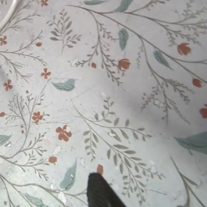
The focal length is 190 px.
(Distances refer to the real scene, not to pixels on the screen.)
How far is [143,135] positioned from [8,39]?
0.20m

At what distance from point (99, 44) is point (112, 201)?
0.17m

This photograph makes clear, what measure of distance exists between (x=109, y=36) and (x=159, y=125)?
0.10m

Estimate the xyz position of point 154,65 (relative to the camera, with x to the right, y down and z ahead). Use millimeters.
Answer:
(47, -37, 216)

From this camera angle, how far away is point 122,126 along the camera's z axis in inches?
8.39

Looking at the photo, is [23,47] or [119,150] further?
[23,47]

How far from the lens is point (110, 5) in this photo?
22.8cm

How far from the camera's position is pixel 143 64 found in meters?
0.22

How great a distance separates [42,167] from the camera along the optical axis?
0.709 ft

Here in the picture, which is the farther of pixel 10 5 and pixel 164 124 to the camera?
pixel 10 5

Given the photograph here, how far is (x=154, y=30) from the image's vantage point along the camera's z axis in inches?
8.65

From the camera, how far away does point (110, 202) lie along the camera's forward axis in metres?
0.08

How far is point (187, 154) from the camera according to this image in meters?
0.21

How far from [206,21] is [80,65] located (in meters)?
0.12

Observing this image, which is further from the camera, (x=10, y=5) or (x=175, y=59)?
(x=10, y=5)

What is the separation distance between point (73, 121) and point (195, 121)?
10.9cm

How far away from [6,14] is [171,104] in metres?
0.23

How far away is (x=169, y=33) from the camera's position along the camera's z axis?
0.22 meters

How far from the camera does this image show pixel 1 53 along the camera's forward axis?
23.6 cm

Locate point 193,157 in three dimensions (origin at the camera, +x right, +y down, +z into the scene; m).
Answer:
(0.070, 0.040, 0.206)

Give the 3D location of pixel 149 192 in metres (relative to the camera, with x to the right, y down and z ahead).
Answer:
(0.036, 0.072, 0.206)
